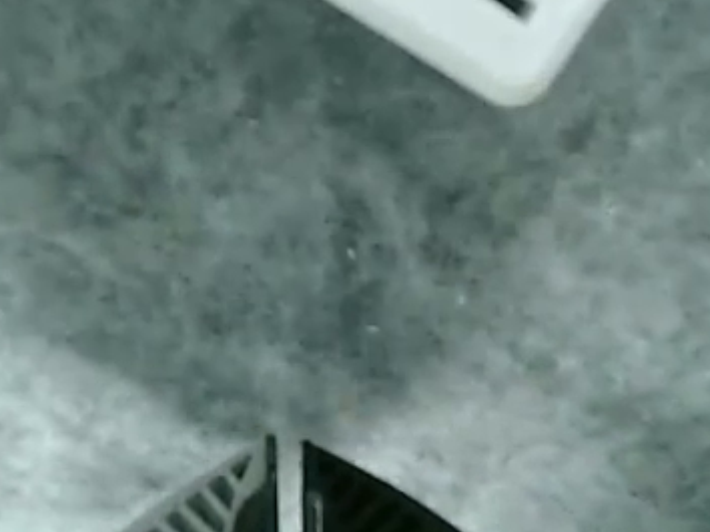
the point at 149,1 observed depth:
10.7 cm
the point at 622,360 observed depth:
12.2 cm
the point at 508,61 observed depth:
8.9 cm
